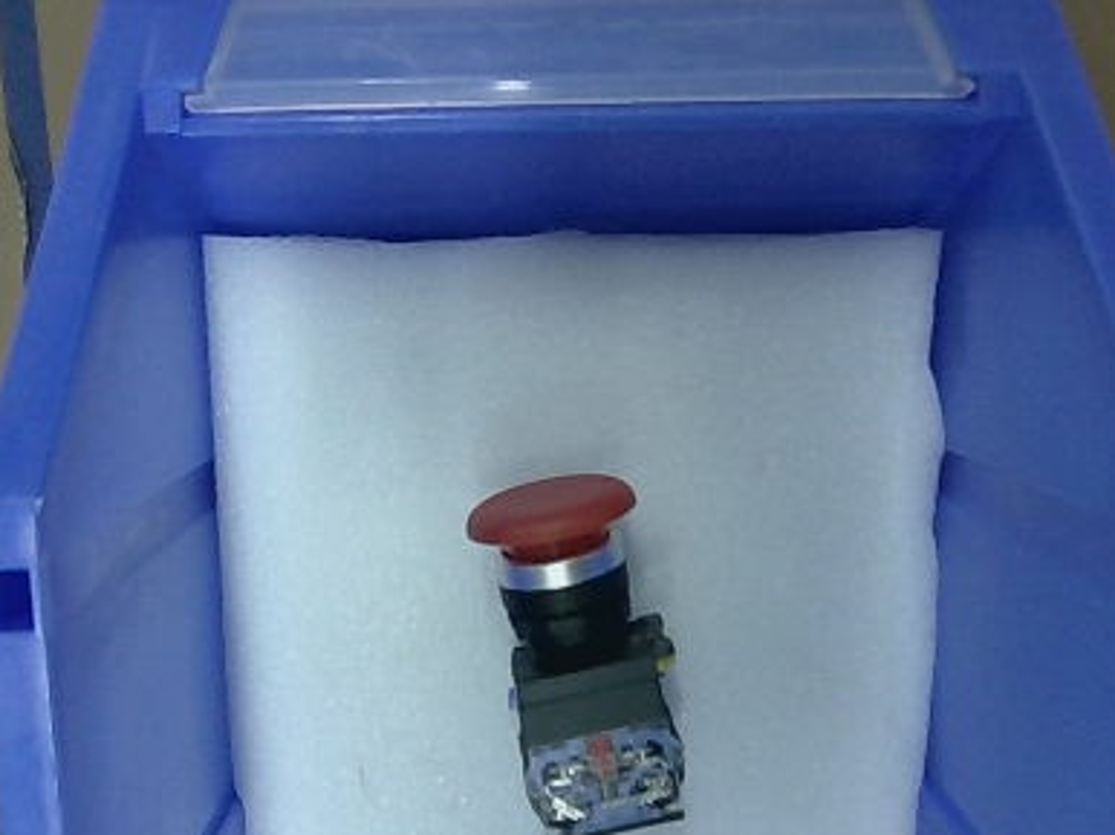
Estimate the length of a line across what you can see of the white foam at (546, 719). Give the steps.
Actual span ~ 17.0 cm
Edge pixels: (236, 722), (927, 716)
Span in pixels = sqrt((927 - 236)**2 + (722 - 716)**2) = 691 px
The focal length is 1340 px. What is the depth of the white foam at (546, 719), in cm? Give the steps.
Distance from the camera = focal length * actual span / span in pixels = 1340 * 17.0 / 691 = 33.0 cm
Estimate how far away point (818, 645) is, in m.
0.326
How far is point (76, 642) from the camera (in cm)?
23.1
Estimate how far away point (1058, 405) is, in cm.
25.1
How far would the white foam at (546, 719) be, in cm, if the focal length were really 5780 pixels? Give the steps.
Distance from the camera = focal length * actual span / span in pixels = 5780 * 17.0 / 691 = 142.2 cm
